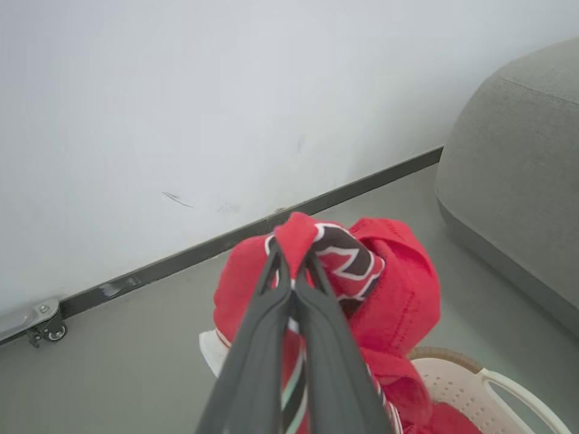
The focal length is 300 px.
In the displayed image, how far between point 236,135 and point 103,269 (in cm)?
38.3

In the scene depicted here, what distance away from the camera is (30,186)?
463 mm

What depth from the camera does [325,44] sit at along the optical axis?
1.688ft

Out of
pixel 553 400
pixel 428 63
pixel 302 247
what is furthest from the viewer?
pixel 428 63

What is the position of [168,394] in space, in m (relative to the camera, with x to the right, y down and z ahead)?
(-0.198, 0.291, 0.461)

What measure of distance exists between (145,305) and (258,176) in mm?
356

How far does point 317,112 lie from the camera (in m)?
0.584

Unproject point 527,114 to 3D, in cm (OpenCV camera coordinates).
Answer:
(29.8, -12.8, 35.2)

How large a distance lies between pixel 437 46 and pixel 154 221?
67.9 centimetres

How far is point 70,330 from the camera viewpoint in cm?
58.0

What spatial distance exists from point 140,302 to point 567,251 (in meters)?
0.725

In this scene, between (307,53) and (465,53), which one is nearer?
(307,53)

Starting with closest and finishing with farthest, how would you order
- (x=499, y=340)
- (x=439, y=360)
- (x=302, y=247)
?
(x=302, y=247) → (x=439, y=360) → (x=499, y=340)

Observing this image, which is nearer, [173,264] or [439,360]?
[439,360]

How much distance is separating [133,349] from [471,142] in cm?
67.6

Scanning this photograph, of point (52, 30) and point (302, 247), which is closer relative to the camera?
point (302, 247)

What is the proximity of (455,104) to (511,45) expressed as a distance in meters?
0.178

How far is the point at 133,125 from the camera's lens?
0.475 m

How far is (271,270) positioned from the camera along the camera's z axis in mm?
89

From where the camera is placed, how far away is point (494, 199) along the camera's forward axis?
1.360 feet

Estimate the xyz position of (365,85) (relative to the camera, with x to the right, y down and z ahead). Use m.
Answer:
(0.152, -0.262, 0.589)

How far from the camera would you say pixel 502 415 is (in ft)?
0.888

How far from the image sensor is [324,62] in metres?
0.531
